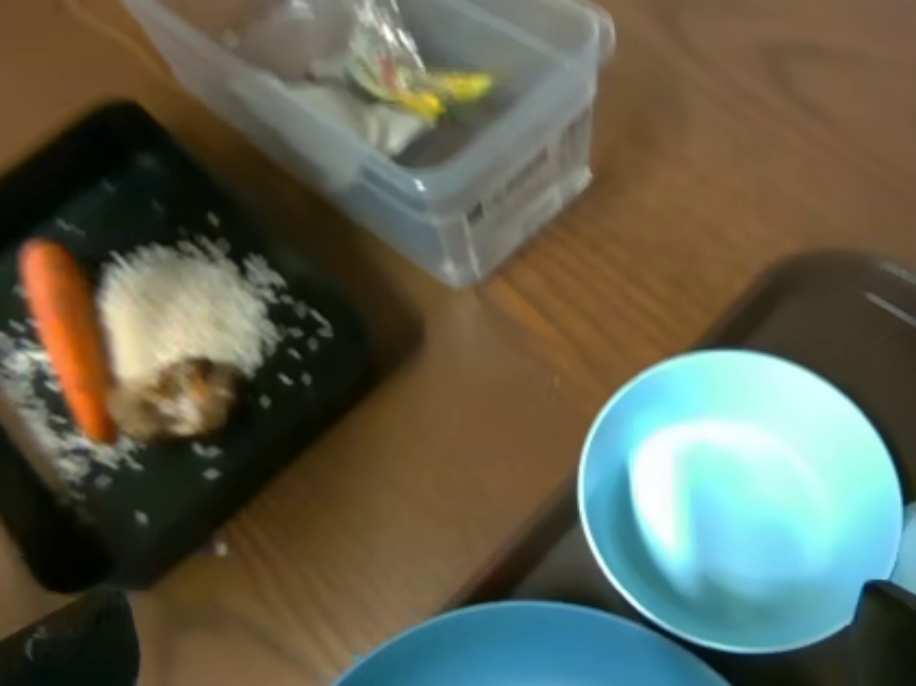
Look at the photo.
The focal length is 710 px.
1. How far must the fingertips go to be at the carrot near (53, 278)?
0.400 m
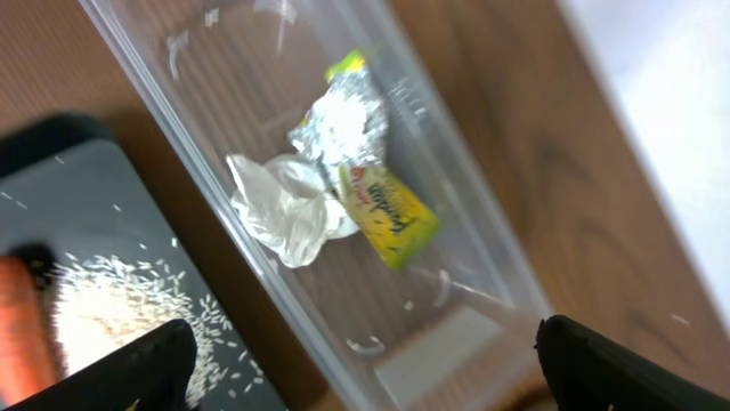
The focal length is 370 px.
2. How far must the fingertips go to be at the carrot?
0.250 m
